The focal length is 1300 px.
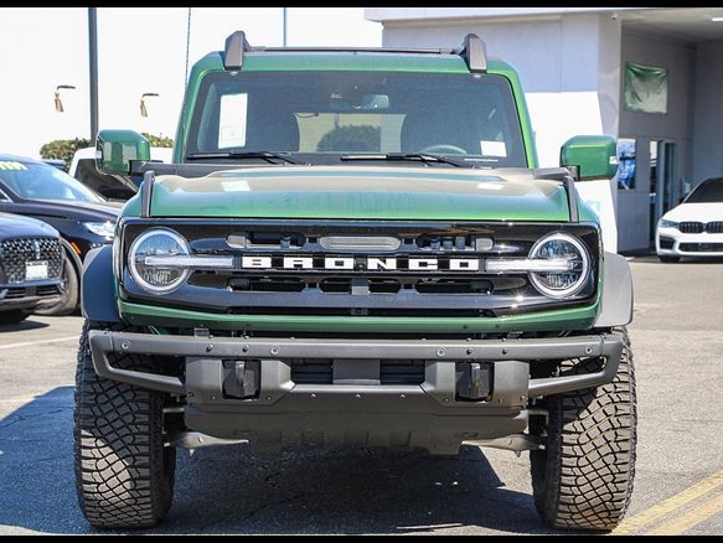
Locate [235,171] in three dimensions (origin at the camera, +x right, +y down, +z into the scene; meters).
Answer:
(-0.54, -0.43, 5.58)

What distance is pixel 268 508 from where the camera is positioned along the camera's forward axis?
5.62 meters

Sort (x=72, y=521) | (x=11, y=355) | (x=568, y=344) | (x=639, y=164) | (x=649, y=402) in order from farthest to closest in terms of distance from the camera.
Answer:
(x=639, y=164) > (x=11, y=355) > (x=649, y=402) > (x=72, y=521) > (x=568, y=344)

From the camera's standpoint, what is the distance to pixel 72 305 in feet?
45.1

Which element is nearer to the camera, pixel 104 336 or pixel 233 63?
pixel 104 336

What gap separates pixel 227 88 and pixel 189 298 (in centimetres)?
195

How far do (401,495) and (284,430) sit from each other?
53.8 inches

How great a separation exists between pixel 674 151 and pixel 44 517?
82.7ft

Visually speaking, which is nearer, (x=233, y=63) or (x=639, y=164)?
(x=233, y=63)

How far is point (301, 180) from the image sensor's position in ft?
16.8

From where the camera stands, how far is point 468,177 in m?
5.39

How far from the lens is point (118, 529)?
17.0ft

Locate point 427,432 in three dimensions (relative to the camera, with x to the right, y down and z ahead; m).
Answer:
(0.24, 0.58, 4.69)

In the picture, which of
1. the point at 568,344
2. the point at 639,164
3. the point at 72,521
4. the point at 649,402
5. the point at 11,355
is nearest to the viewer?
the point at 568,344

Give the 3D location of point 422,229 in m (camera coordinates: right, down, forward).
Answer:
(0.22, -0.15, 4.60)

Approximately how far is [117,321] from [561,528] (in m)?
1.95

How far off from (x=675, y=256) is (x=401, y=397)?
18.5m

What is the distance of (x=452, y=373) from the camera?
4.46 m

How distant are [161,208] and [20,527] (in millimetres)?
1537

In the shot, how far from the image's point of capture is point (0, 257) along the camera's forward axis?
1190 centimetres

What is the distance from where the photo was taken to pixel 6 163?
47.1 feet

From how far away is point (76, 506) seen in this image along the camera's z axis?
564 cm

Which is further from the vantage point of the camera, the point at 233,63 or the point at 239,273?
the point at 233,63
